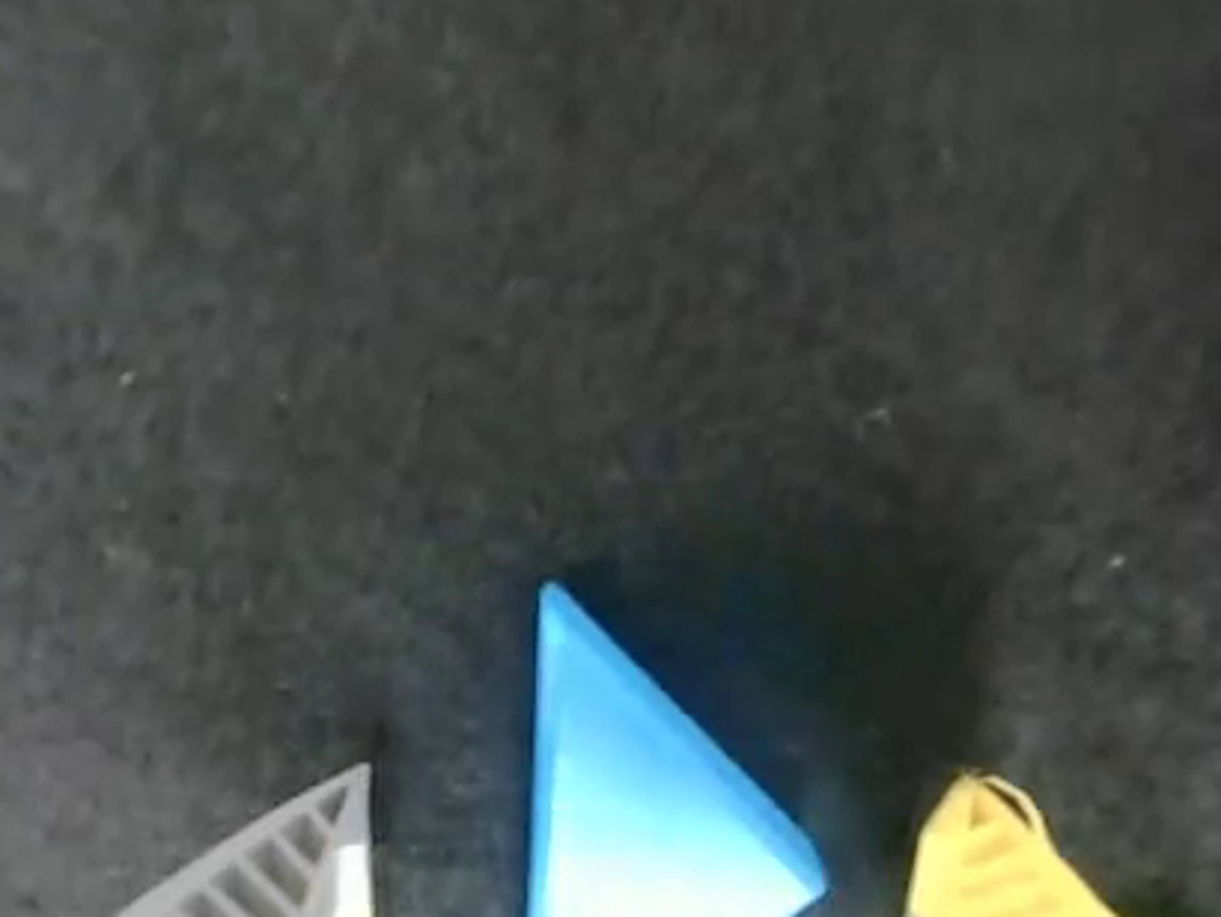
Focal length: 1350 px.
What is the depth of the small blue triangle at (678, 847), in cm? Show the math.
Actual size ≈ 2.3 cm
Edge pixels: (531, 842), (814, 853)
Apparent size = √((814 - 531)² + (853 - 842)²) = 283 px
Depth = focal length · actual size / apparent size = 1350 · 2.3 / 283 = 11.0 cm
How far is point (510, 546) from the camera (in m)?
0.11
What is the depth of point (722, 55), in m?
0.09
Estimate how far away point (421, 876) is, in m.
0.12
